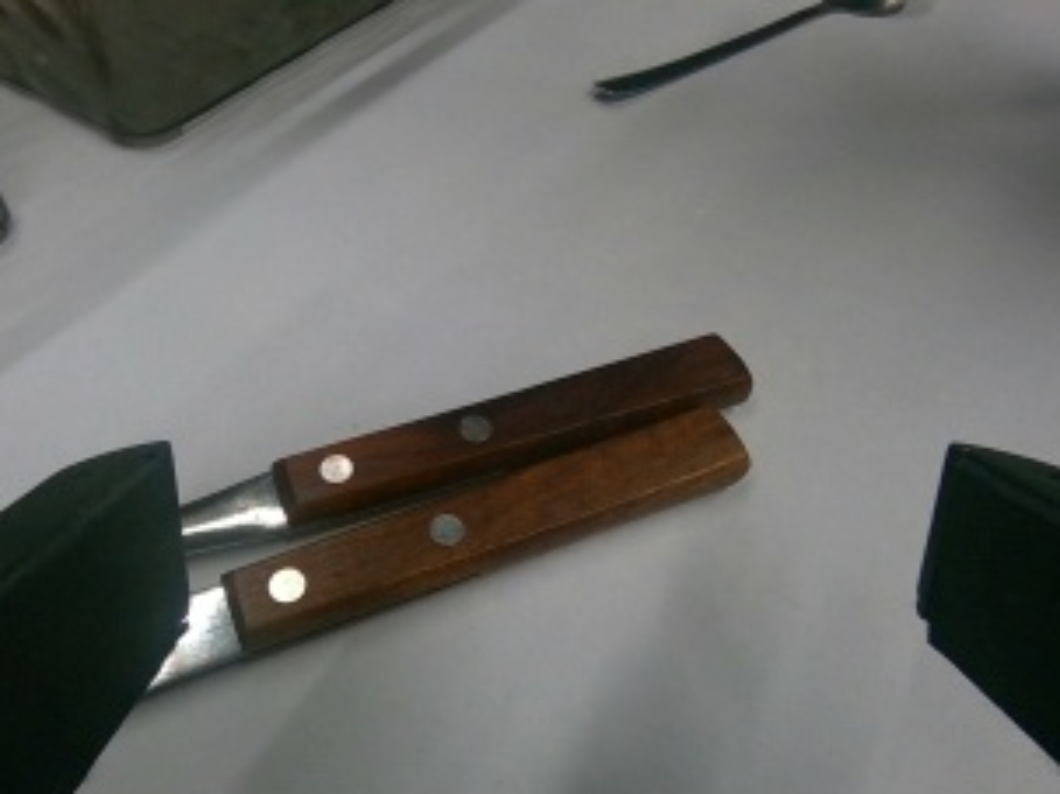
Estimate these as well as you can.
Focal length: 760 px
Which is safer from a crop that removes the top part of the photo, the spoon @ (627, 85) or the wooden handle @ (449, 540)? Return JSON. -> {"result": "the wooden handle"}
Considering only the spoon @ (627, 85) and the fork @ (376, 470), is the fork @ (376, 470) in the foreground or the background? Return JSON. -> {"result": "the foreground"}
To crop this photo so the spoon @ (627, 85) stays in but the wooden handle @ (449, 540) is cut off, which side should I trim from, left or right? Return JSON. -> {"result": "left"}
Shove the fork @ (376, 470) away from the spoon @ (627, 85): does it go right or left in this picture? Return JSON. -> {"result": "left"}
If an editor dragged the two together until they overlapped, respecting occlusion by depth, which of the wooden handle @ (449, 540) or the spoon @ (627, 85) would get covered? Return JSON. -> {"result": "the spoon"}
